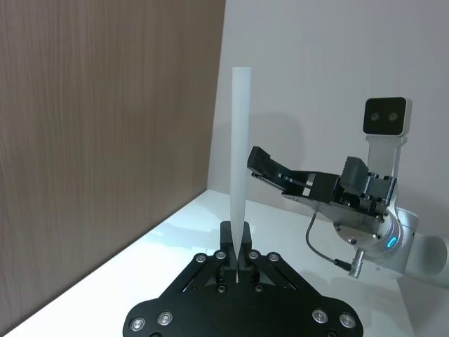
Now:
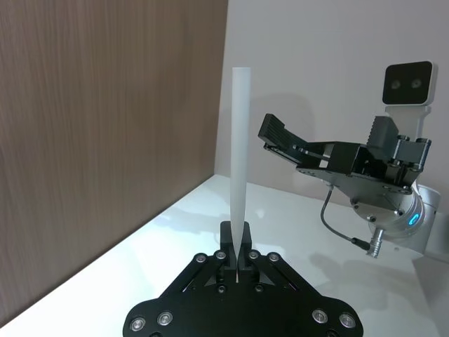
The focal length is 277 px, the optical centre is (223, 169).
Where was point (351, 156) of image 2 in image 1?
[330, 187]
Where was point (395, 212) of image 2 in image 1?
[373, 235]
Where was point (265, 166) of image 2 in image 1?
[257, 182]
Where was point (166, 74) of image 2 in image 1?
[163, 95]
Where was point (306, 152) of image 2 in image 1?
[291, 180]
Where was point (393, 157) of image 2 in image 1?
[364, 192]
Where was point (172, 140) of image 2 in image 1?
[167, 156]
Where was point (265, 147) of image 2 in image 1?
[253, 175]
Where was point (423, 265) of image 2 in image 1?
[407, 283]
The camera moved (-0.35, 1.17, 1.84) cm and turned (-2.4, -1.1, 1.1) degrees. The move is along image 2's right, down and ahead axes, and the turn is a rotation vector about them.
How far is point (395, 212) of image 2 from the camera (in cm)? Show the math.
In image 1: (373, 235)
Lens distortion: small
Corrected for the turn = (373, 235) rotated by (2.4, 1.1, -1.1) degrees = (380, 221)
Disparity in x = 380 - 395 = -15 px
Pixels from centre = 380 - 223 = 157 px
Depth = (focal length * move right - pixels from centre * move ahead) / disparity = (277 * (-0.35) - 157 * 1.84) / (-15) = (-96.95 - 288.88) / (-15) = -385.83 / (-15) = 25.7 cm
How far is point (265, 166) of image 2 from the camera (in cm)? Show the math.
In image 1: (257, 182)
Lens distortion: small
Corrected for the turn = (257, 182) rotated by (2.4, 1.1, -1.1) degrees = (263, 170)
Disparity in y = 170 - 166 = 4 px, too small to triangulate
Depth ~ 77.4 cm
